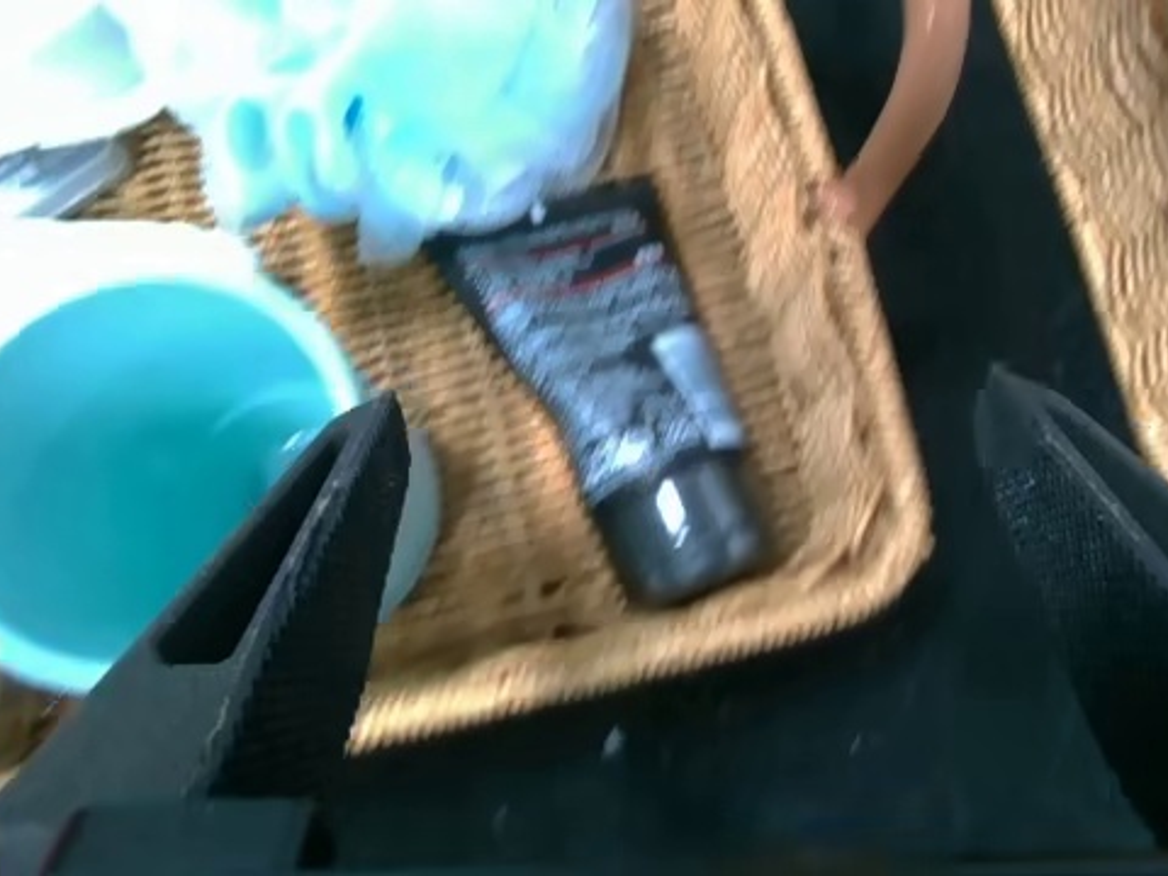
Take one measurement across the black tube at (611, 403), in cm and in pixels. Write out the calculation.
Physical span ≈ 11.8 cm
Opposite edges: (541, 219), (686, 596)
Span in pixels = √((686 − 541)² + (596 − 219)²) = 404 px
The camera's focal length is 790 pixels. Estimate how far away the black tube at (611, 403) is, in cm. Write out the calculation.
Depth = focal length × physical span / span in pixels = 790 × 11.8 / 404 = 23.1 cm
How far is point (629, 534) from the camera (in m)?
0.211
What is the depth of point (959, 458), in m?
0.259
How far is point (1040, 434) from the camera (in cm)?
10.3
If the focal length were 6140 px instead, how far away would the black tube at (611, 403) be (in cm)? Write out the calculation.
Depth = focal length × physical span / span in pixels = 6140 × 11.8 / 404 = 179.3 cm
